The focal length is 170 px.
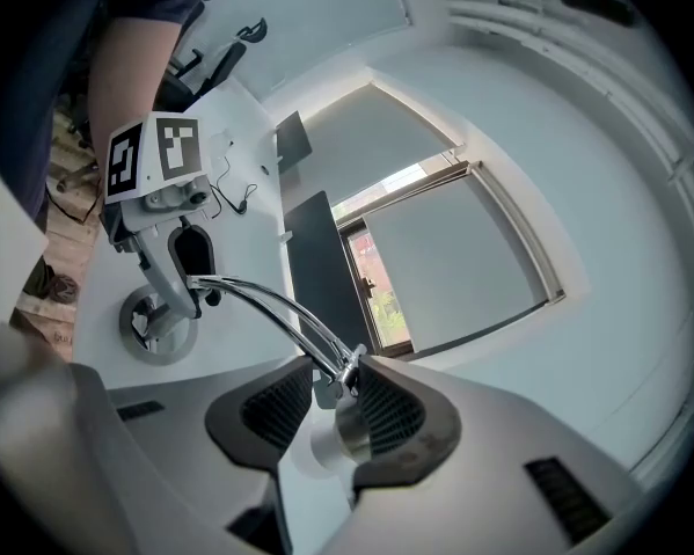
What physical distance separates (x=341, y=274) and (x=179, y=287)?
1.546 ft

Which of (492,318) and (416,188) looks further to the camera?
(416,188)

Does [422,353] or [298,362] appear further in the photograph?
[422,353]

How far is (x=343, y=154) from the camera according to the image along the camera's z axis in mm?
998

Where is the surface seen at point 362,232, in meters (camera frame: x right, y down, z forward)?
(0.090, -0.266, 1.010)

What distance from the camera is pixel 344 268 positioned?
574 mm

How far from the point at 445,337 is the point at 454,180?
746 millimetres

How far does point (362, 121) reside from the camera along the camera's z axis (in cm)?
101.5

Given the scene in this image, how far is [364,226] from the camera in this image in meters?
0.981

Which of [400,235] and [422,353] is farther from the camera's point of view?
[400,235]

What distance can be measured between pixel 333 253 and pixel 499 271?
0.681 meters

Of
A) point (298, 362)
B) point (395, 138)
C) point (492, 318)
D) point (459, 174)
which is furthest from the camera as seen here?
point (395, 138)

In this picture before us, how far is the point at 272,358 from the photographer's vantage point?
1.494 ft

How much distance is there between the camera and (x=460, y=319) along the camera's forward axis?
0.636 meters

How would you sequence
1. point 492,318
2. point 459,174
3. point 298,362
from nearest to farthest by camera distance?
point 298,362 → point 492,318 → point 459,174

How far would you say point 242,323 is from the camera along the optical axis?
40.8 cm

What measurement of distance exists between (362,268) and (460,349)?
614 mm

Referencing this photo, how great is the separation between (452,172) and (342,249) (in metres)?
0.737

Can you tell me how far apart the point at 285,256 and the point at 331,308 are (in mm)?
320

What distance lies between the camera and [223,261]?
416mm

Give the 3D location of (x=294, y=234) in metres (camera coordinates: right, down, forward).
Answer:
(-0.220, -0.182, 0.708)

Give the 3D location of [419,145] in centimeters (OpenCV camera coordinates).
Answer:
(41.2, -72.9, 79.5)

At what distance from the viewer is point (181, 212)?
0.132 meters
